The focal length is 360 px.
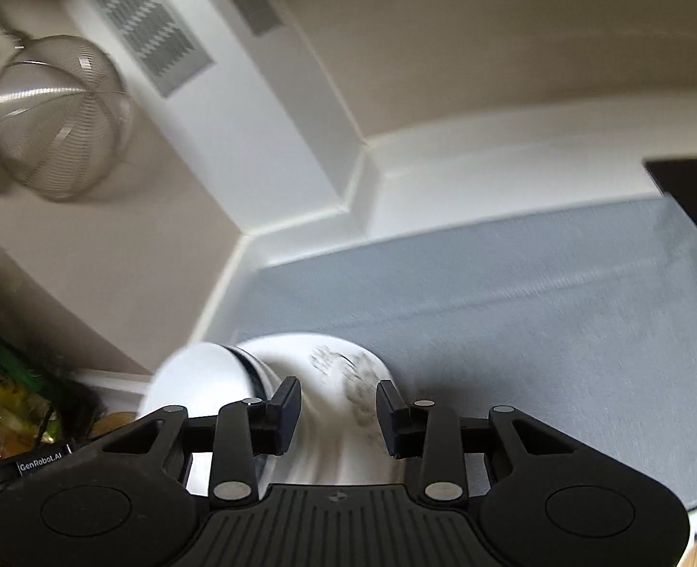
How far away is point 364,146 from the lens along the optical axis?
474 millimetres

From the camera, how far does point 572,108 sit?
35.3 cm

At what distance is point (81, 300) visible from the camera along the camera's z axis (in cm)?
25.1

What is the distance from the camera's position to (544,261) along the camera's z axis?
29.0 cm

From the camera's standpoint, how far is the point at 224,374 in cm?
17.4

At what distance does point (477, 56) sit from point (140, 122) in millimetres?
391

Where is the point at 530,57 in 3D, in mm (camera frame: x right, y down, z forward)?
(218, -275, 329)

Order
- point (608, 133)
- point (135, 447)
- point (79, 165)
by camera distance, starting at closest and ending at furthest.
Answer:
point (135, 447), point (79, 165), point (608, 133)

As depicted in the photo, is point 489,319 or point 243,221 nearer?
point 489,319

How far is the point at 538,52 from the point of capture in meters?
0.320

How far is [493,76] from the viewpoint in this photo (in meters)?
0.364

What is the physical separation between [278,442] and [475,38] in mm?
443

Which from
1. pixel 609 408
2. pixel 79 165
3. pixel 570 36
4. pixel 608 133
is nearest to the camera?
pixel 609 408

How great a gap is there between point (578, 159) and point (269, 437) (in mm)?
449

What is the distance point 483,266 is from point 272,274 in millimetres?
244

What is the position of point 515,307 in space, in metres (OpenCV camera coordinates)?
(0.140, 0.019, 0.278)

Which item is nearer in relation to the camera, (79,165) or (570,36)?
(79,165)

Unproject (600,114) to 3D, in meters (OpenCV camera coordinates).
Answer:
(0.325, -0.224, 0.342)

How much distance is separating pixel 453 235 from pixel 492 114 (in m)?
0.191

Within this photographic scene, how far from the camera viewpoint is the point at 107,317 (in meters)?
0.272

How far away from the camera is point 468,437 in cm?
8.5

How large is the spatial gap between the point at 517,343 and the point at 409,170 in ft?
1.000

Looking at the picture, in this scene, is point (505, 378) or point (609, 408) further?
point (505, 378)
